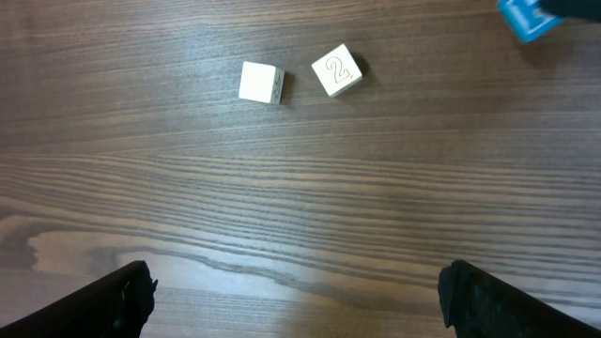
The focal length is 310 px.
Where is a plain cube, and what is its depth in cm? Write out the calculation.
Pixel: (261, 81)
Opposite edges: (258, 100), (264, 64)
Span in pixels = √((264 − 258)² + (100 − 64)²) = 36 px
Physical span ≈ 3.0 cm
Distance = focal length × physical span / span in pixels = 310 × 3.0 / 36 = 25.8 cm
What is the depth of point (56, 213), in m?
0.360
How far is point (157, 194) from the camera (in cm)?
32.7
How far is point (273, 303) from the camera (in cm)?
31.9
